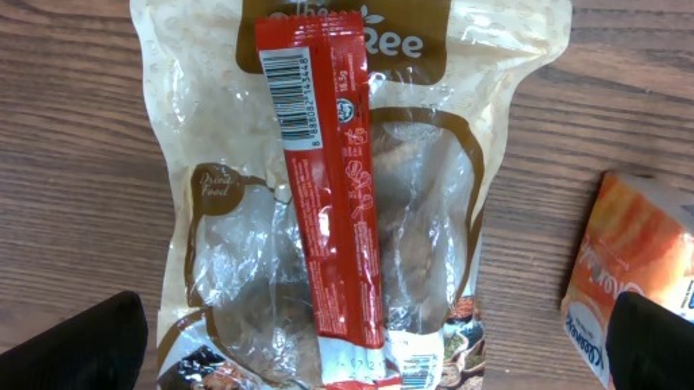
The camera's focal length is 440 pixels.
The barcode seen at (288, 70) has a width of 0.014m.
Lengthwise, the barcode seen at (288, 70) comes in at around 0.032m.
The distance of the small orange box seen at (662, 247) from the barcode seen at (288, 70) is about 0.133m.
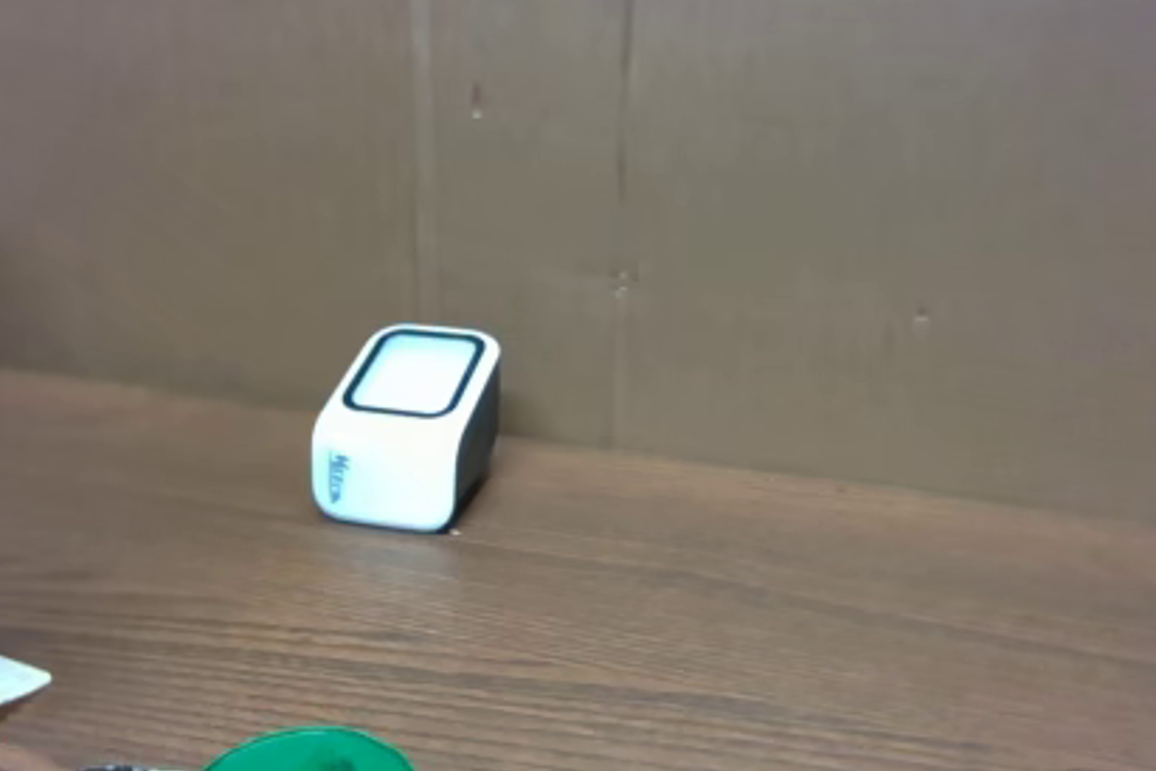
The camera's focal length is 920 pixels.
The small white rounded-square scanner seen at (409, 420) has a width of 0.105m.
